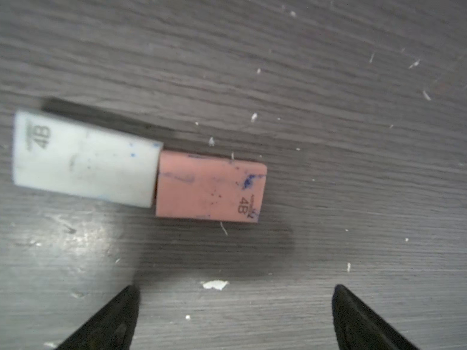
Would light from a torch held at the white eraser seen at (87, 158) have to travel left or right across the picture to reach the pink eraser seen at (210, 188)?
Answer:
right
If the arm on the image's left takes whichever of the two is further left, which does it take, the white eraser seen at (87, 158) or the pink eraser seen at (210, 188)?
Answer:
the white eraser
